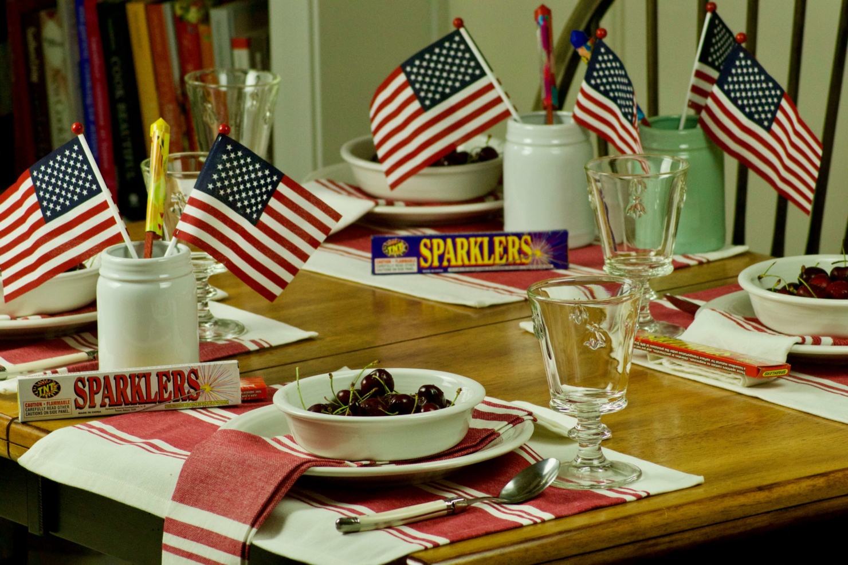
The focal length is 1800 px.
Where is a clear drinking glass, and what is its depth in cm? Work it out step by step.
Position in the image: (587, 365)
Edge pixels: (582, 277), (595, 487)
Apparent span = √((595 - 582)² + (487 - 277)²) = 210 px
True span ≈ 14.7 cm
Distance = focal length × true span / apparent span = 1800 × 14.7 / 210 = 126.0 cm
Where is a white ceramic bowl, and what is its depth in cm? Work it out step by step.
Position in the image: (379, 428)
Edge pixels: (287, 421), (471, 414)
Apparent span = √((471 - 287)² + (421 - 414)²) = 184 px
True span ≈ 12.8 cm
Distance = focal length × true span / apparent span = 1800 × 12.8 / 184 = 125.2 cm
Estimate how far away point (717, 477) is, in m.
1.289
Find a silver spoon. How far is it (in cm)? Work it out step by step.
Position in the image: (458, 504)
Edge pixels: (337, 529), (558, 471)
Apparent span = √((558 - 337)² + (529 - 471)²) = 228 px
True span ≈ 15.4 cm
Distance = focal length × true span / apparent span = 1800 × 15.4 / 228 = 121.6 cm
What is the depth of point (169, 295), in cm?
148.1
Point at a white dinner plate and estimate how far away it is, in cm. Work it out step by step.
Position in the image: (386, 471)
Edge pixels: (223, 429), (528, 439)
Apparent span = √((528 - 223)² + (439 - 429)²) = 305 px
True span ≈ 21.5 cm
Distance = focal length × true span / apparent span = 1800 × 21.5 / 305 = 126.9 cm
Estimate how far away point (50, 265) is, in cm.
160.0
